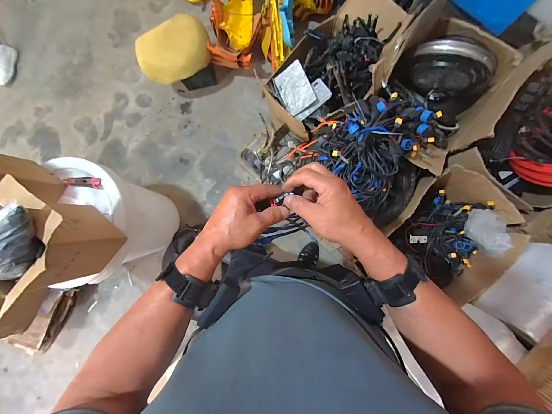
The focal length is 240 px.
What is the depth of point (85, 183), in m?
0.853
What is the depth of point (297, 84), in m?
0.947
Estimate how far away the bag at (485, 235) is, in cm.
83.6
